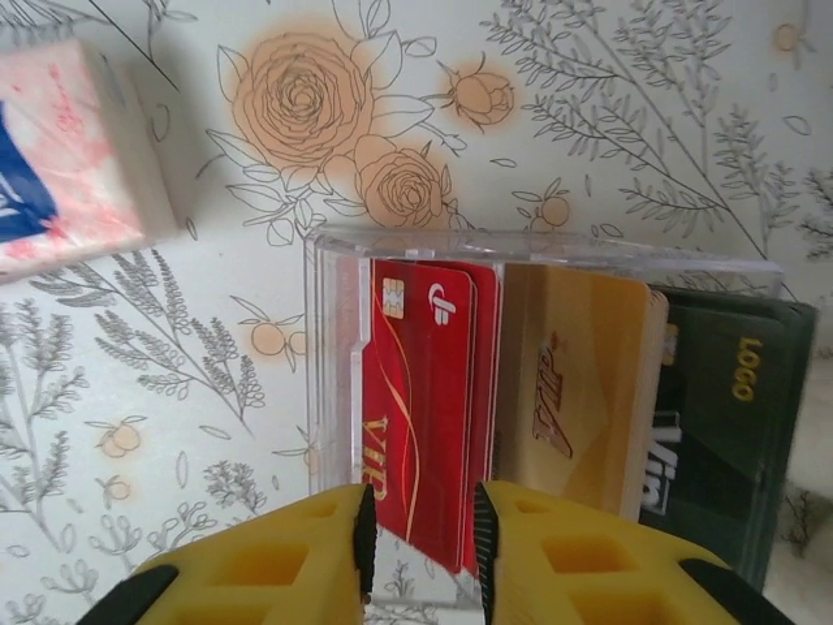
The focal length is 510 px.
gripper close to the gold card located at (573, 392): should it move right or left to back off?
left

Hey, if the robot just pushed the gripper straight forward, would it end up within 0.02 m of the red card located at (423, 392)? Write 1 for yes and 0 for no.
1

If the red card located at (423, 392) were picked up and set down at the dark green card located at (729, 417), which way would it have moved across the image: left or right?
right

